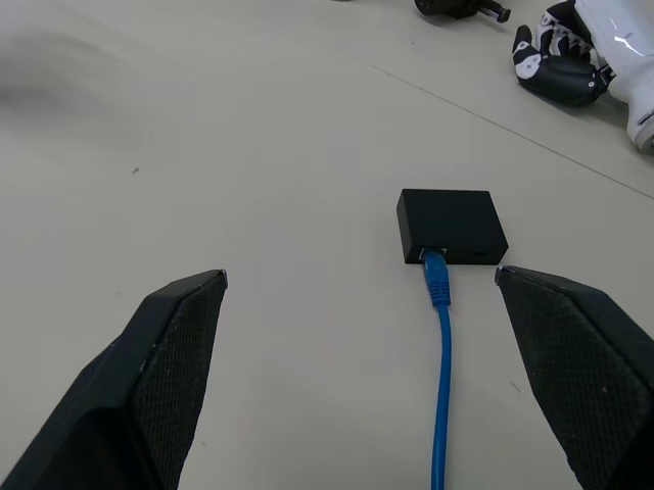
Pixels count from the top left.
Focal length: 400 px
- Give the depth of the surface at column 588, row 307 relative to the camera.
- 0.072 m
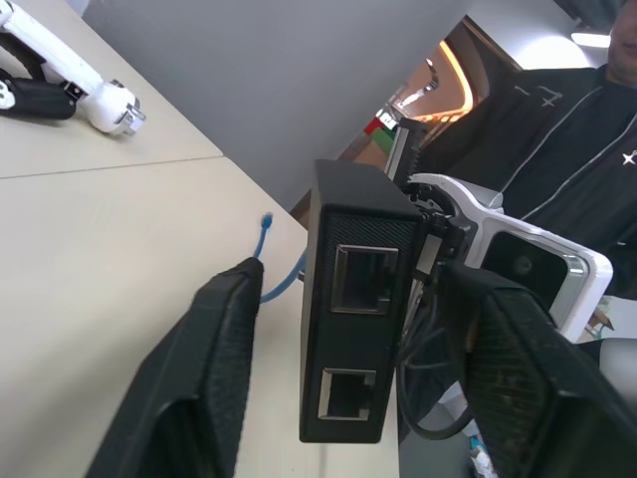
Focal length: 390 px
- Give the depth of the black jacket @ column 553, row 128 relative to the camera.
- 0.855 m
